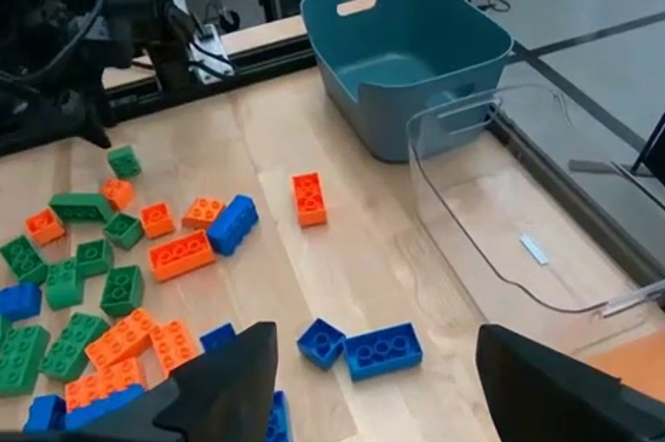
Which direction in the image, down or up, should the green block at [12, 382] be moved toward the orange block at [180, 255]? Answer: up
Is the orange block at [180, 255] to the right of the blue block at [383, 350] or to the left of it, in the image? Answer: left
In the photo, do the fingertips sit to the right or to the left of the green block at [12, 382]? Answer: right
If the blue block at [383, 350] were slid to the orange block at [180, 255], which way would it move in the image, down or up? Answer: up
